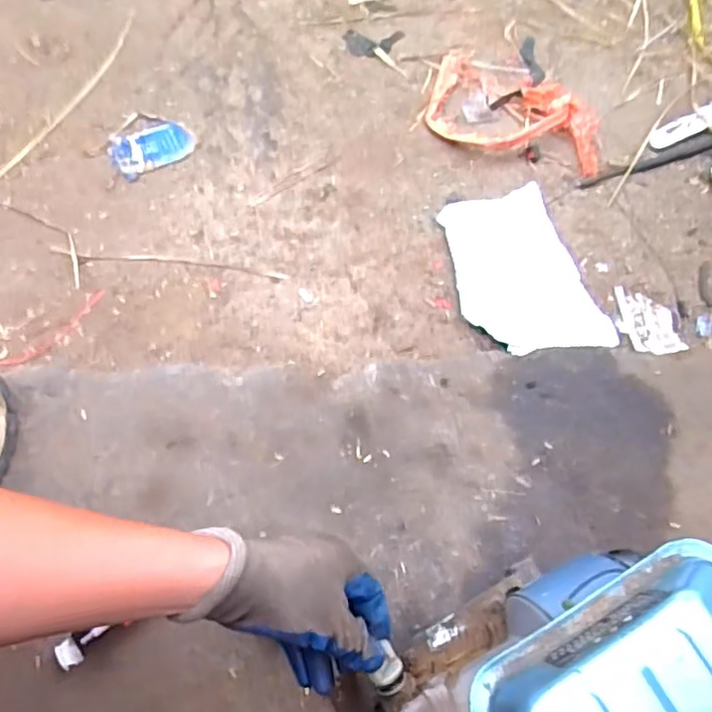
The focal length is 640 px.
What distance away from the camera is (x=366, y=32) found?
3.492 feet

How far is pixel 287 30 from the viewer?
3.448 ft

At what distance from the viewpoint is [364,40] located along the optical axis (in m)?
1.031

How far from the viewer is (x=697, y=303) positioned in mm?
815

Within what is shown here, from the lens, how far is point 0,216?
86.7cm

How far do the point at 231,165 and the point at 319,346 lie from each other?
32.8 centimetres

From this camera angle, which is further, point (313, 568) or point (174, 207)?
point (174, 207)

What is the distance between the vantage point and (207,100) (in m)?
0.973

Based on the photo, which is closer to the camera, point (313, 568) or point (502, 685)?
point (502, 685)

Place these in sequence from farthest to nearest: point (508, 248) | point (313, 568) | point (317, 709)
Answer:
point (508, 248) > point (317, 709) > point (313, 568)

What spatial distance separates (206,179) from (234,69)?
22.6 centimetres

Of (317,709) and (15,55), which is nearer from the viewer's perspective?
(317,709)

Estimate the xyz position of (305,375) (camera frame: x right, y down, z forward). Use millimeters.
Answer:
(-50, 19, 635)

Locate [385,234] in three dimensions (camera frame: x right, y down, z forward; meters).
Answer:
(0.039, -0.163, 0.850)

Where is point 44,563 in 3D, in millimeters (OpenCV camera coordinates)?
(-157, 104, 320)

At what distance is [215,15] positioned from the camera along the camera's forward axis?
1.069 metres

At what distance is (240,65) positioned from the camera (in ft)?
3.311

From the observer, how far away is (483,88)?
97.3 cm

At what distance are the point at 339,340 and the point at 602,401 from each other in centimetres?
30.9

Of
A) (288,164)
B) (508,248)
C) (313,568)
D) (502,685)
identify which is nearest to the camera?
(502,685)

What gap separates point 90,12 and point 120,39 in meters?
0.117

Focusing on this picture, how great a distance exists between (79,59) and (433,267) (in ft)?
2.194

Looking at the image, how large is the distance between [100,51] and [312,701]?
98.6 centimetres
